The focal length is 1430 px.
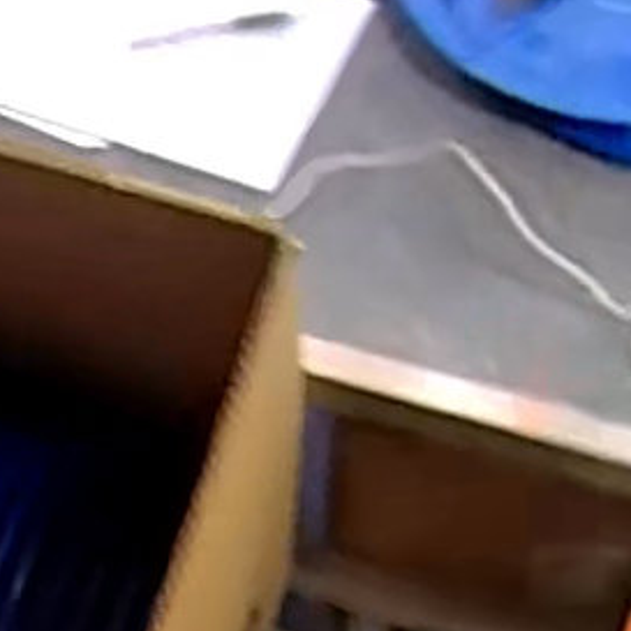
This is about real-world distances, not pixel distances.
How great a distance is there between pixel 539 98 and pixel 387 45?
124mm

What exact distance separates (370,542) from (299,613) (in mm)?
147

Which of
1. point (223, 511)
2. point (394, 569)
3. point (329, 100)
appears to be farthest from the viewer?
point (394, 569)

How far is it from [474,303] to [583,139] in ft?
0.445

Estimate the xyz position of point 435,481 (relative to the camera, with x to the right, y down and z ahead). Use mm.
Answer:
(88, 121, 1039)

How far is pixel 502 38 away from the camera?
966mm

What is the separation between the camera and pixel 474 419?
849mm

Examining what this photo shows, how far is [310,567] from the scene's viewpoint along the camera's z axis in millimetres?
1108

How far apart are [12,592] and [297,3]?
1.520ft

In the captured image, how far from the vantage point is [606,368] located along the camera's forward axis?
2.885ft

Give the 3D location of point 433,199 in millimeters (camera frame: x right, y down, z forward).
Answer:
(76, -74, 929)

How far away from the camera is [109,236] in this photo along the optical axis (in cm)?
71.5

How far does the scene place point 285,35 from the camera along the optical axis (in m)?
1.031

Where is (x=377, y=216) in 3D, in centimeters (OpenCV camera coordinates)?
(4.0, -6.4, 93.0)

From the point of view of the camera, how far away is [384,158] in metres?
0.942

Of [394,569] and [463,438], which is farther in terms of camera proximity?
[394,569]

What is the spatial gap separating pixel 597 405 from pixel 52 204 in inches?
14.14

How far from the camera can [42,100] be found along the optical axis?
38.78 inches

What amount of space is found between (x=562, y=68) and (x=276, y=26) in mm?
207

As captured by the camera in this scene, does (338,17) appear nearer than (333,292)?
No

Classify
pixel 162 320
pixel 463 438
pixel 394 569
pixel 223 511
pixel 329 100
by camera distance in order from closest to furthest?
pixel 223 511 → pixel 162 320 → pixel 463 438 → pixel 329 100 → pixel 394 569

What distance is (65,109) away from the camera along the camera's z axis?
3.223 ft

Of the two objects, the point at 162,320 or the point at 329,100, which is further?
the point at 329,100
